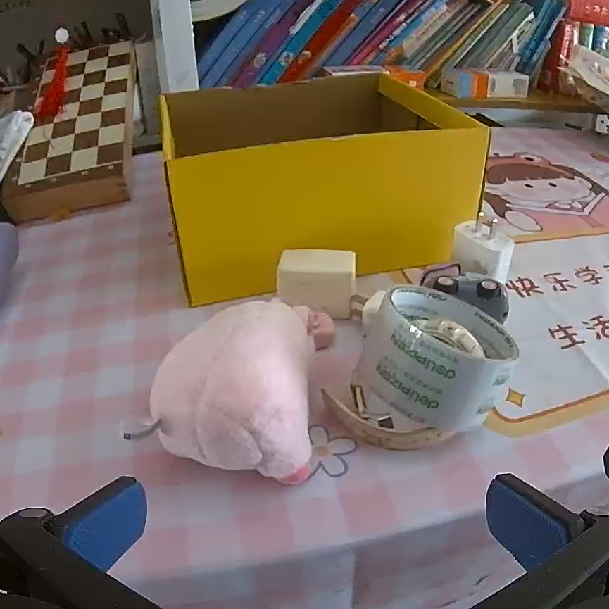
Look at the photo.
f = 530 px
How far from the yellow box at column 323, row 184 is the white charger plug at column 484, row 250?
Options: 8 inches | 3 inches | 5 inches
5 inches
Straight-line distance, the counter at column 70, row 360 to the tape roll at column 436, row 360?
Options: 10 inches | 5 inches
10 inches
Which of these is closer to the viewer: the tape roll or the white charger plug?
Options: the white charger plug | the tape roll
the tape roll
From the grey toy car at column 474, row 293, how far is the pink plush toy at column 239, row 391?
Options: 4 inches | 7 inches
7 inches
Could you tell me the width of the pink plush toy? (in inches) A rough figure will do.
3 inches
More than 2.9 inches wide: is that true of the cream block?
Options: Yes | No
No
